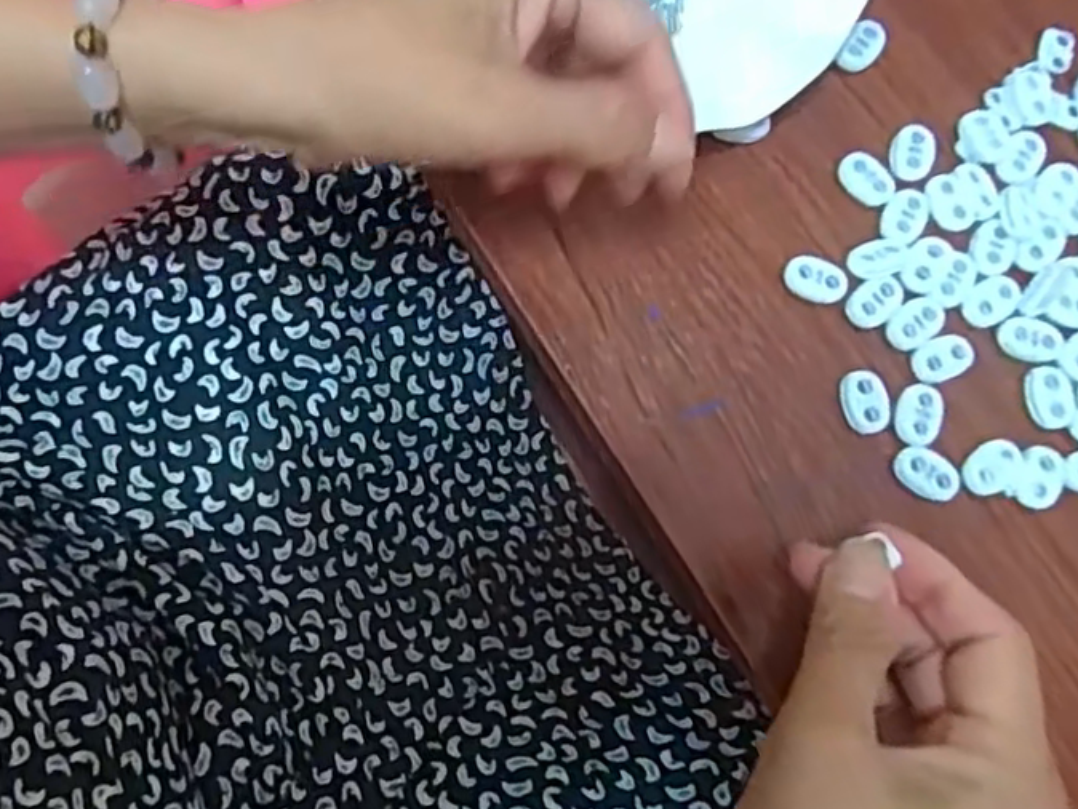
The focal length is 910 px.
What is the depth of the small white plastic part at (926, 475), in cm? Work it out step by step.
Edge pixels: (895, 455), (958, 493)
Actual size ≈ 2.6 cm
Apparent size = √((958 - 895)² + (493 - 455)²) = 74 px
Depth = focal length · actual size / apparent size = 910 · 2.6 / 74 = 32.0 cm
